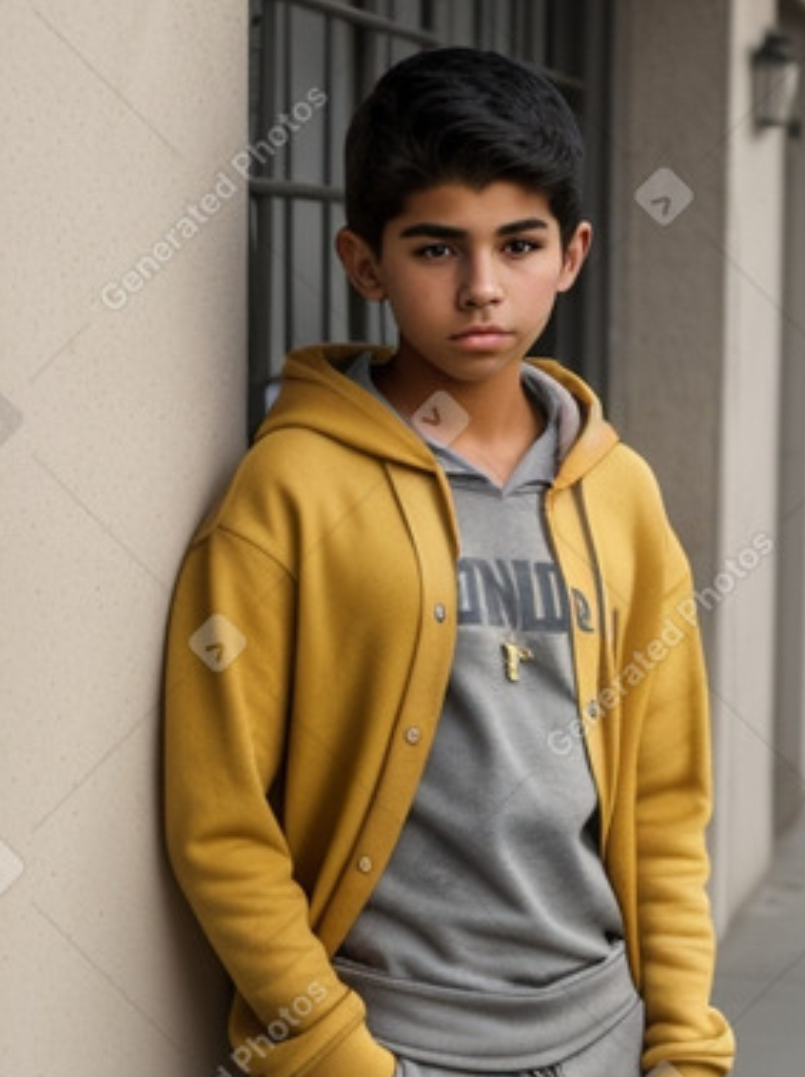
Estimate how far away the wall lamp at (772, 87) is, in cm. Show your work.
Edges: (774, 29), (774, 131)
True size ≈ 25.5 cm
Apparent size = 131 - 29 = 102 px
Focal length ≈ 2750 px
Depth = focal length * true size / apparent size = 2750 * 25.5 / 102 = 687.5 cm
